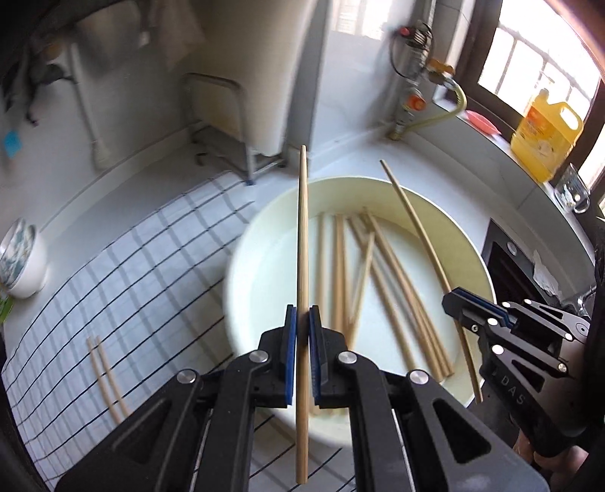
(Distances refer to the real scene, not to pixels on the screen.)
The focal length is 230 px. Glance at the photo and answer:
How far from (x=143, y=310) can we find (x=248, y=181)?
0.815 feet

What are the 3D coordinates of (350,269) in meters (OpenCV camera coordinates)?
(0.056, 0.018, 0.262)

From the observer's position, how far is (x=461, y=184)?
44.0 centimetres

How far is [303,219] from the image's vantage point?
151 mm

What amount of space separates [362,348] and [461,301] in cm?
11.4

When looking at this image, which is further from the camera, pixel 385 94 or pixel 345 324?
pixel 385 94

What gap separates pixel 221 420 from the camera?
1.81 inches

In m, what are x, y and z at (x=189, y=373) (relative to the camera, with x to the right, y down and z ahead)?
(-0.038, 0.040, 0.064)

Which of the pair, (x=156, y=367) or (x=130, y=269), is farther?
(x=130, y=269)

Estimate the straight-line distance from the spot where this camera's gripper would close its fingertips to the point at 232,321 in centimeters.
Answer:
6.5

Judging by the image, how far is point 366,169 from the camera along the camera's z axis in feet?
1.359

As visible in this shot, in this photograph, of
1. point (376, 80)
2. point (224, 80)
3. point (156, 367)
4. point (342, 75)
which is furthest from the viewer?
point (376, 80)

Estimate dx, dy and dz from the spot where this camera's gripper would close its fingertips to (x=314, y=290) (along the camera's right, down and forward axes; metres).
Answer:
(0.013, 0.005, 0.115)

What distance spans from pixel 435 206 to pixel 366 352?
199 mm

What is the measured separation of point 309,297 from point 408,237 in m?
0.168

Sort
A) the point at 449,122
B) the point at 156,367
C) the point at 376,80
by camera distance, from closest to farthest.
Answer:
the point at 156,367 < the point at 376,80 < the point at 449,122

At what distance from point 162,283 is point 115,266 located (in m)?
0.088

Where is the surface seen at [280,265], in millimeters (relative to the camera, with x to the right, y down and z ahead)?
(-24, 14, 258)

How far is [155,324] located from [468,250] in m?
0.395

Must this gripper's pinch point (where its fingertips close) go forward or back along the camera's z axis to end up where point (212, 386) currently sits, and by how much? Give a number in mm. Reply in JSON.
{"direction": "back", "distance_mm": 63}

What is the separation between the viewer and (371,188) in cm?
28.0

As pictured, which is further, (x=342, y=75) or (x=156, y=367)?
(x=342, y=75)

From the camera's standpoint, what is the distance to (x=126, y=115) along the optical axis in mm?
272

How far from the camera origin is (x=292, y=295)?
0.241 metres

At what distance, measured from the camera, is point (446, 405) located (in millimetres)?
49

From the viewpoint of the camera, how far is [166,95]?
31.0 centimetres

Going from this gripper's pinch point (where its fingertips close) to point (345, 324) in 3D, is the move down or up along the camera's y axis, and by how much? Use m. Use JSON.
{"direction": "down", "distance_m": 0.037}
